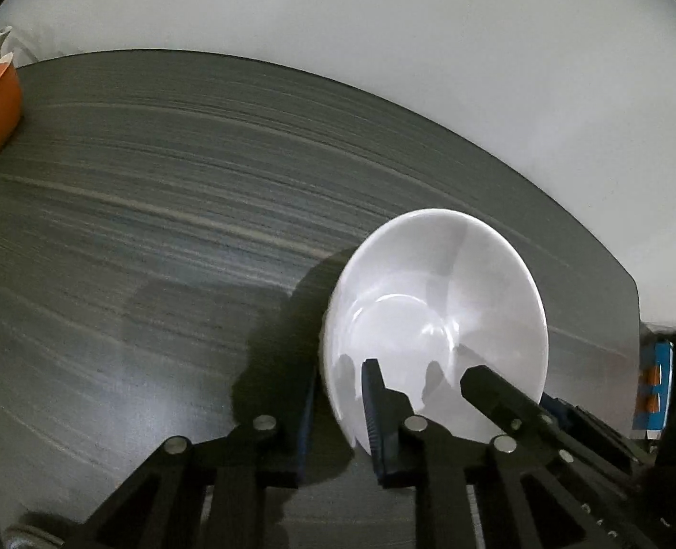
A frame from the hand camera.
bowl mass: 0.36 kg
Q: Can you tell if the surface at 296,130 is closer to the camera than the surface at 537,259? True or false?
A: True
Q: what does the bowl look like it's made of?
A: glazed ceramic or smooth plastic
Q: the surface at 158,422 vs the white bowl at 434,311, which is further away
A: The white bowl at 434,311
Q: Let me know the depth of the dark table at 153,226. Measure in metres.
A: Around 0.135 m
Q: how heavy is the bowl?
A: the bowl has a mass of 0.36 kg.
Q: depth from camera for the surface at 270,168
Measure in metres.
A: Around 0.162 m
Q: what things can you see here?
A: there's a white bowl on a dark table, black gripper fingers, part of something orange at the left edge and a bit of something blue at the right.
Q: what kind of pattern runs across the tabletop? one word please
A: streaks
